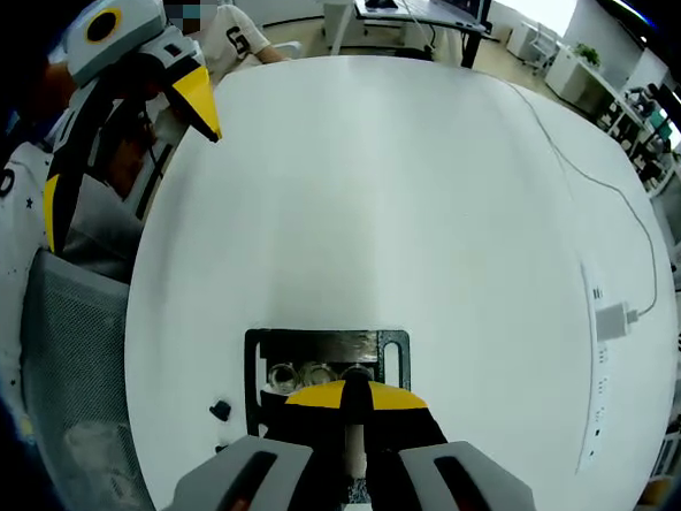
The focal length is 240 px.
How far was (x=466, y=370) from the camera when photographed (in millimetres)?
175

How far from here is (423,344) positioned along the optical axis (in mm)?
187

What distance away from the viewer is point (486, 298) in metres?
0.197

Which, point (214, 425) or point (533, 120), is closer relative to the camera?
point (214, 425)

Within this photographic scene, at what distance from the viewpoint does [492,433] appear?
0.489 ft

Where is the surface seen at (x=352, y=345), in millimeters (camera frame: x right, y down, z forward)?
(7, 58, 148)

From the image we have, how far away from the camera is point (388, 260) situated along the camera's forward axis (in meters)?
0.215

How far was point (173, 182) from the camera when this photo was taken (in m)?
0.270

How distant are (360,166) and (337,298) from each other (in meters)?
0.146

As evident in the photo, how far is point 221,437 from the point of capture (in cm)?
16.0

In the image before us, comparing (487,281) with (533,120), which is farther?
(533,120)

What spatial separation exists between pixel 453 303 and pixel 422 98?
0.307m

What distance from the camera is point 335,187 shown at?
246mm

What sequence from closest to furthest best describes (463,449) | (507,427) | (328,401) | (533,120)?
1. (463,449)
2. (328,401)
3. (507,427)
4. (533,120)

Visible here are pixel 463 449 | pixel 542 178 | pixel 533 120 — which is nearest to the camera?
pixel 463 449

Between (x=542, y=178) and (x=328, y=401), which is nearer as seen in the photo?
(x=328, y=401)

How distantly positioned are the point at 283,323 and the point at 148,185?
145.0 centimetres

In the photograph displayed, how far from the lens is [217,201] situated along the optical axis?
0.249 meters

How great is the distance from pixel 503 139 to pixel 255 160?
0.346 m

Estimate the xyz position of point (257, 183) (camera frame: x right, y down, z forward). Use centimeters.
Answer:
(-9.3, -8.1, 25.4)

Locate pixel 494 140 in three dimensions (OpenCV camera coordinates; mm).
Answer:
(217, -168, 272)

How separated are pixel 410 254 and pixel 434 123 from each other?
0.666 ft

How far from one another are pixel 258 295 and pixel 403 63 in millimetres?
474
